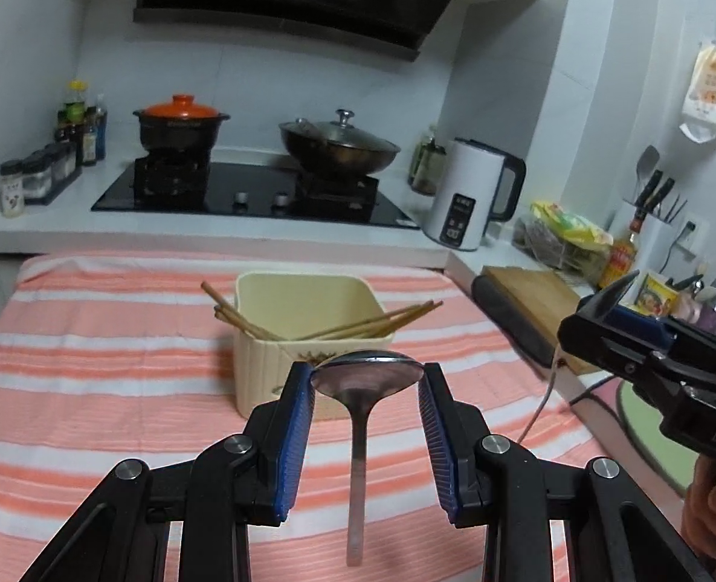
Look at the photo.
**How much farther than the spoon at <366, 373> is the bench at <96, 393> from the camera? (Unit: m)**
about 0.238 m

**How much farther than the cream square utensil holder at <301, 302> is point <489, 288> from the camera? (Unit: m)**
about 0.221 m

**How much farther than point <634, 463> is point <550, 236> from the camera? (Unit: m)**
about 0.488 m

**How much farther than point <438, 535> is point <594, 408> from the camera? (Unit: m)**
about 0.132 m

